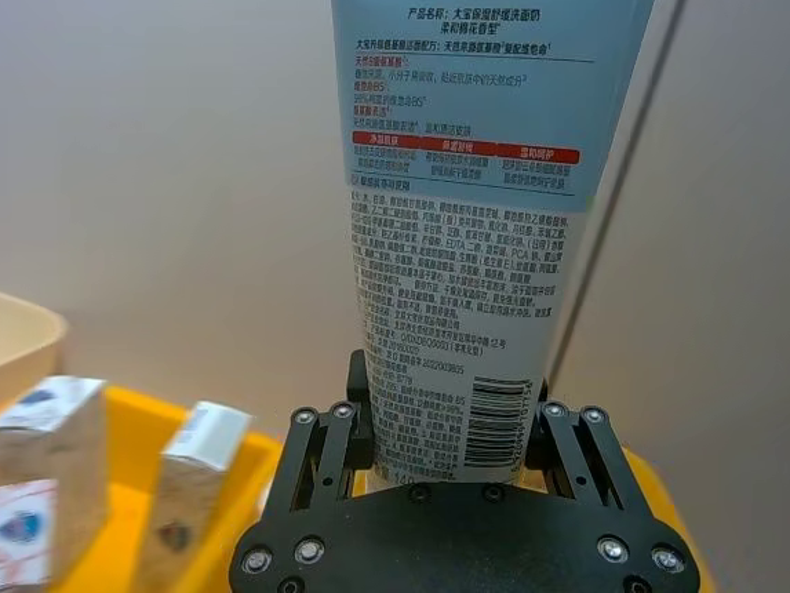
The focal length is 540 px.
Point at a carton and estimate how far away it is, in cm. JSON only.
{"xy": [199, 454], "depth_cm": 30.0}
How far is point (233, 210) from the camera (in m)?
0.43
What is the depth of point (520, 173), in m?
0.11
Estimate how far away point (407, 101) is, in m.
0.11
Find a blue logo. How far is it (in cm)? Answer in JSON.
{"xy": [21, 530], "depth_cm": 22.4}
